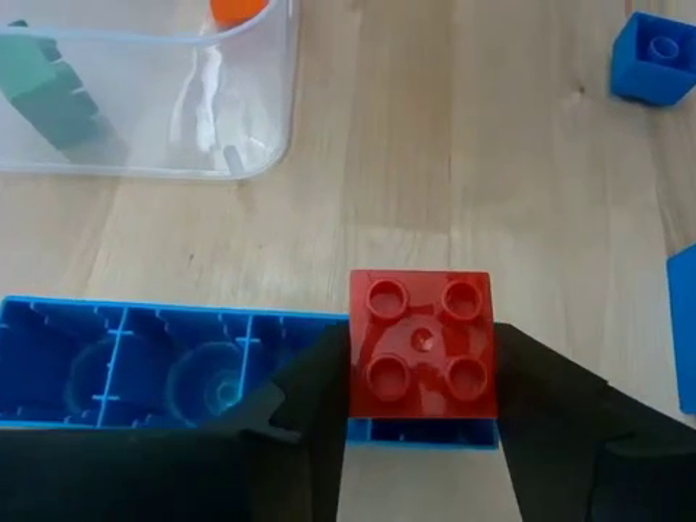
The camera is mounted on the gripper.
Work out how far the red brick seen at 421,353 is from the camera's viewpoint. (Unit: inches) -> 3.8 inches
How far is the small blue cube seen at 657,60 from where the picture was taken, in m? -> 0.209 meters
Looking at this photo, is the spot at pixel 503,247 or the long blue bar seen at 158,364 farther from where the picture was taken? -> The spot at pixel 503,247
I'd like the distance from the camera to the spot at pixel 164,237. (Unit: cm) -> 19.3 centimeters
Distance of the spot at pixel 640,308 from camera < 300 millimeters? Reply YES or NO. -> YES
